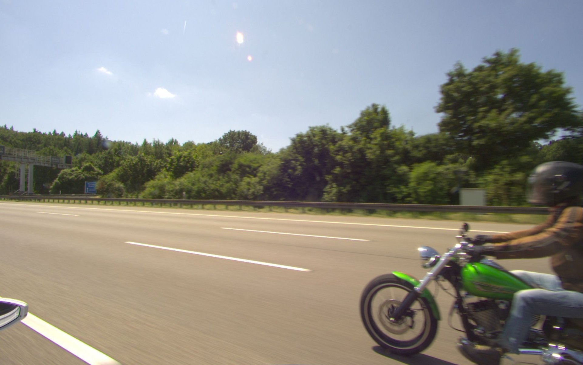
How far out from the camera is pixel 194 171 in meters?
37.7

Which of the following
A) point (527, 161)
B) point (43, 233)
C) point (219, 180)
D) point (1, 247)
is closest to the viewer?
point (1, 247)

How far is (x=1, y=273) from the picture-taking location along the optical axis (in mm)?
5430

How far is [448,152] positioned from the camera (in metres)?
22.5

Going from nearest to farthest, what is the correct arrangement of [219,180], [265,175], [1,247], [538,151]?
[1,247] → [538,151] → [265,175] → [219,180]

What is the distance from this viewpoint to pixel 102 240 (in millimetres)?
9038

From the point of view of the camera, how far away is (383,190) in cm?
2152

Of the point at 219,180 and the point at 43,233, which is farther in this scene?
the point at 219,180

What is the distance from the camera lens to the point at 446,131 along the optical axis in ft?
74.3

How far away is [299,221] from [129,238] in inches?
289

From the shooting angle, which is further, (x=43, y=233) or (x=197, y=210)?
(x=197, y=210)

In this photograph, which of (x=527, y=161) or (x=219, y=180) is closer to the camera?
(x=527, y=161)

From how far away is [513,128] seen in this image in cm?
1836

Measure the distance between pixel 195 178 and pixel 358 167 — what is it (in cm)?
1921

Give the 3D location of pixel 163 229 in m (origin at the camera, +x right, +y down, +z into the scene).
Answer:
(-4.95, 1.52, 11.50)

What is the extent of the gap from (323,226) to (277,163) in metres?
17.1

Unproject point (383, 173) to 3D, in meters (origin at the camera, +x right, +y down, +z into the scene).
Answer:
(6.67, -1.01, 21.64)

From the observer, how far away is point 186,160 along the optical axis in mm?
37566

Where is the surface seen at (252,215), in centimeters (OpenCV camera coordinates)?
(-231, 155, 1750)

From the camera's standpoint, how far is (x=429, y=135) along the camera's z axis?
22236 millimetres

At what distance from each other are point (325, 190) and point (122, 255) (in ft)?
58.2

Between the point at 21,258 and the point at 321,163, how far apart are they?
813 inches

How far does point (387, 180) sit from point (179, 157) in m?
26.4
